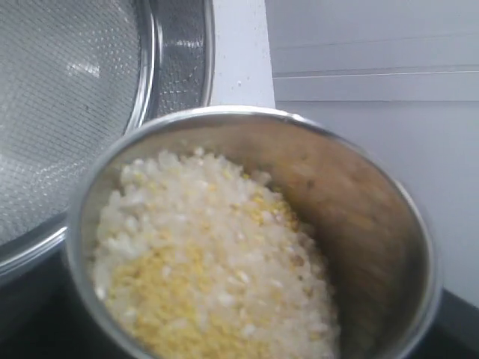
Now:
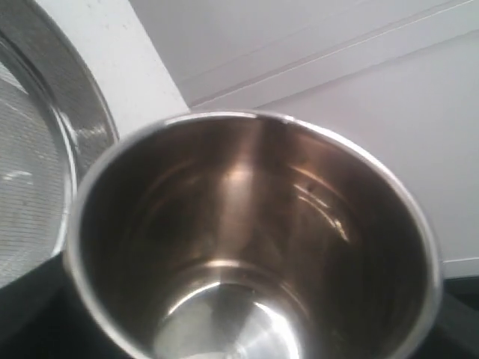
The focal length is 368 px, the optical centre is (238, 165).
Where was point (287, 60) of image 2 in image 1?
[380, 66]
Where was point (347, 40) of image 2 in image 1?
[455, 66]
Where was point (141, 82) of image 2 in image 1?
[241, 29]
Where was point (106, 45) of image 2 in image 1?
out of view
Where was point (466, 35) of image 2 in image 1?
out of view
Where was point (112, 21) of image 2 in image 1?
out of view
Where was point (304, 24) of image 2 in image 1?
[415, 34]
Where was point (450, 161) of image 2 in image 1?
out of view
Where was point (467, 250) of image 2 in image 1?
out of view
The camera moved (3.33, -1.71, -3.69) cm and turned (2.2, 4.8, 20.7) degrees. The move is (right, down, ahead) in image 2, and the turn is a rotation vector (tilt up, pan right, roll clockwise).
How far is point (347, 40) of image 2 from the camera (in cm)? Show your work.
Same point in image 1: (455, 66)
Lens distortion: small
Without the rotation = (455, 66) rotated by (-2.2, -4.8, -20.7) degrees = (370, 23)
Shift in x = 370 − 347 = 23 px
Pixels from centre = 370 − 238 = 132 px
Depth = (focal length × move right − pixels from centre × move ahead) ÷ shift = (368 × 3.33 − 132 × (-3.69)) ÷ 23 = (1225.44 − (-487.08)) ÷ 23 = 1712.52 ÷ 23 = 74.5 cm
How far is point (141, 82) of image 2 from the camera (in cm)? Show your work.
Same point in image 1: (241, 29)
Lens distortion: small
Without the rotation = (241, 29) rotated by (-2.2, -4.8, -20.7) degrees = (165, 57)
Shift in y = 57 − 82 = -25 px
Pixels from centre = 57 − 165 = -108 px
Depth = (focal length × move down − pixels from centre × move ahead) ÷ shift = (368 × (-1.71) − (-108) × (-3.69)) ÷ (-25) = (-629.28 − 398.52) ÷ (-25) = -1027.8 ÷ (-25) = 41.1 cm
